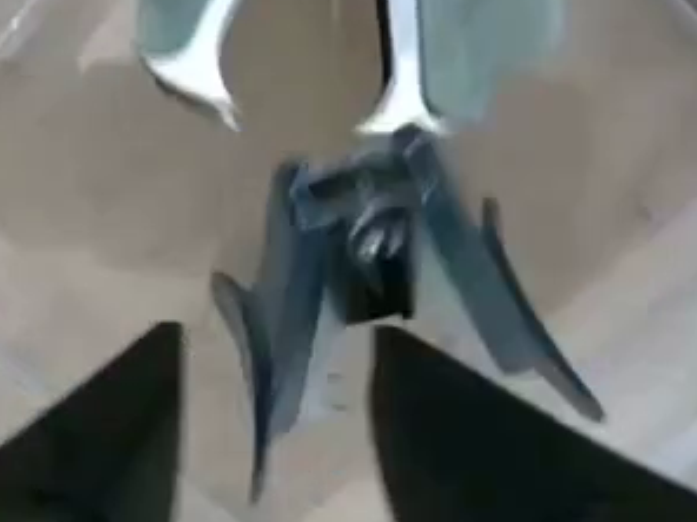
please estimate depth for the dark grey staple remover at x=368, y=252
Report lengths in m. Reply in plain English.
I'd estimate 0.122 metres.
How far back from the lens is the surface at x=373, y=379? Report lengths in m. Reply in plain English.
It's roughly 0.106 metres from the lens.
How far from the camera would you say the surface at x=486, y=457 is? Report lengths in m. Reply in plain English.
Its depth is about 0.074 metres.
If you stretched a string from the surface at x=392, y=405 straight to the dark grey staple remover at x=368, y=252, how long would it be? Report lengths in m. Reply in plain English.
It's about 0.032 metres.
Is the camera more than 0.27 metres away from the surface at x=695, y=426?
No
